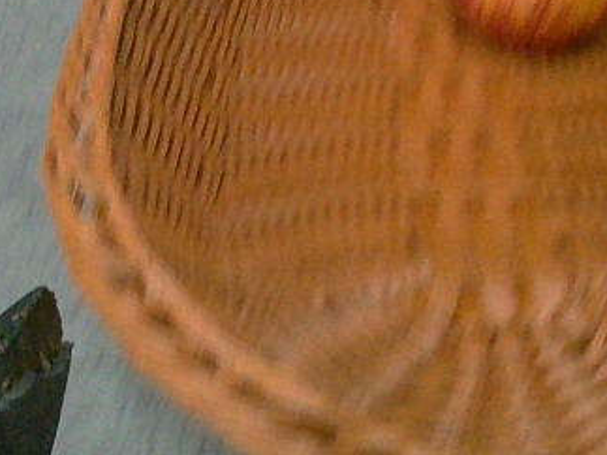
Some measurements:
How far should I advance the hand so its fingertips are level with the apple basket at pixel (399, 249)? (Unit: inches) 4.2 inches forward.
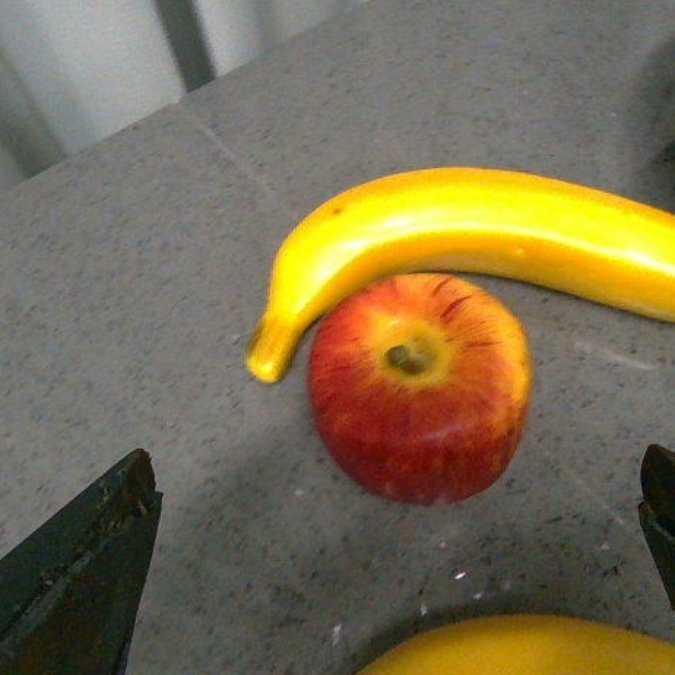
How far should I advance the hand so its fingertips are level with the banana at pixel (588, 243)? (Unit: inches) 4.9 inches forward.
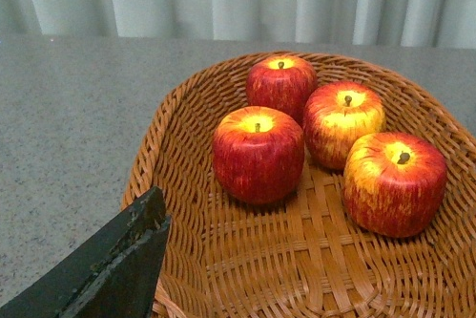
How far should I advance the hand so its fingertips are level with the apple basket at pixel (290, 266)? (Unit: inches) 3.4 inches forward.
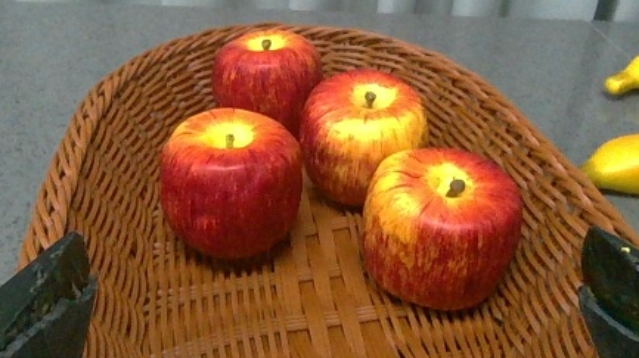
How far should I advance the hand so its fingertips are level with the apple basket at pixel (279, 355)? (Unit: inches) 3.4 inches forward.
